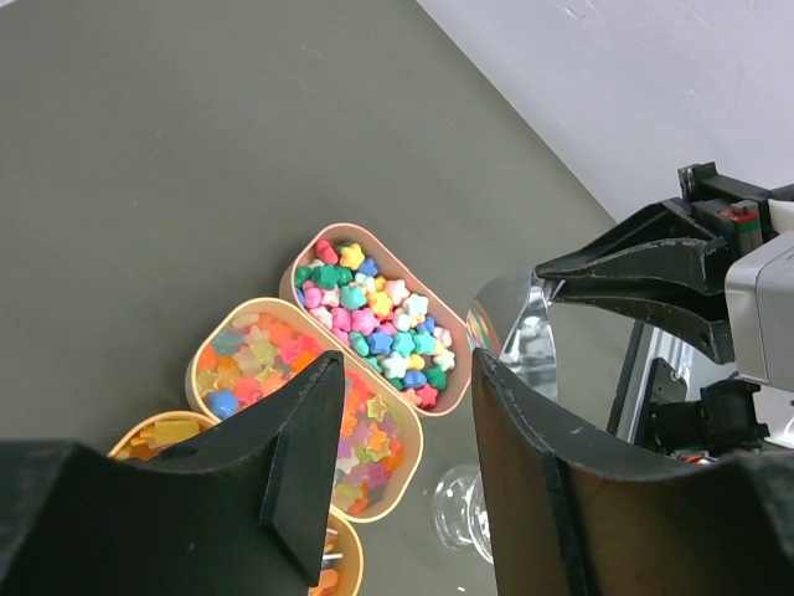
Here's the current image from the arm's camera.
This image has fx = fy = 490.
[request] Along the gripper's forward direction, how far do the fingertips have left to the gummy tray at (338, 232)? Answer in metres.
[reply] 0.239 m along the approach axis.
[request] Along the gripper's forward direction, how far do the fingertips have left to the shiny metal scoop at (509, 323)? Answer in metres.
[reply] 0.058 m along the approach axis.
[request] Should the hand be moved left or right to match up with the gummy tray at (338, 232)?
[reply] I'm going with left.
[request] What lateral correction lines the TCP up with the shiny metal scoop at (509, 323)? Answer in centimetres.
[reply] 4.9 cm right, more or less.
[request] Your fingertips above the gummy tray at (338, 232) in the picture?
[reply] No.
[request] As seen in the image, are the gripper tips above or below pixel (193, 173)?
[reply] The gripper tips appear below pixel (193, 173) in the image.
